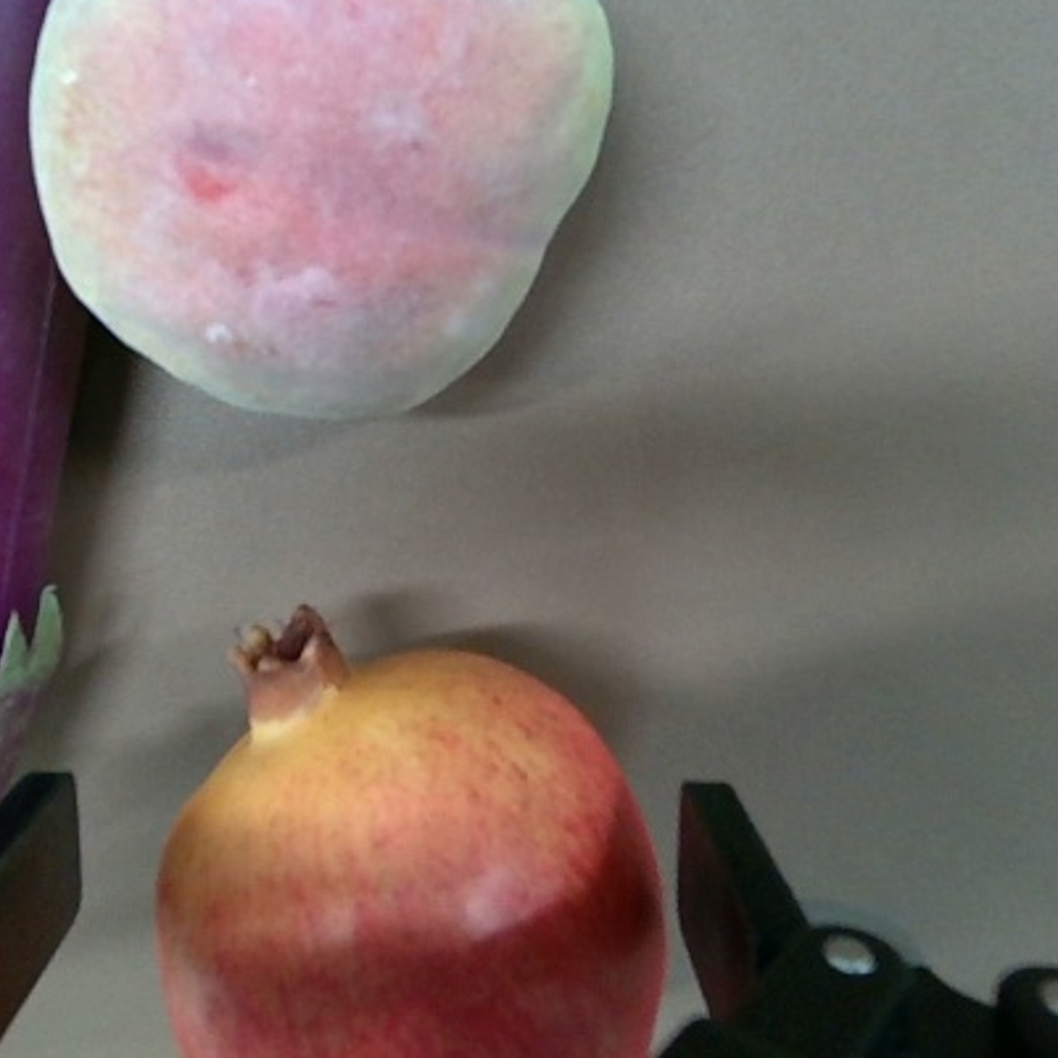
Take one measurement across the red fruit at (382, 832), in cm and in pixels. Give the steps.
Actual size ≈ 6.7 cm
Edge pixels: (172, 832), (647, 832)
Apparent size = 647 - 172 = 475 px
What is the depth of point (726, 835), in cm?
12.8
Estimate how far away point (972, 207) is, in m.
0.169
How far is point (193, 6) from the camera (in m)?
0.109
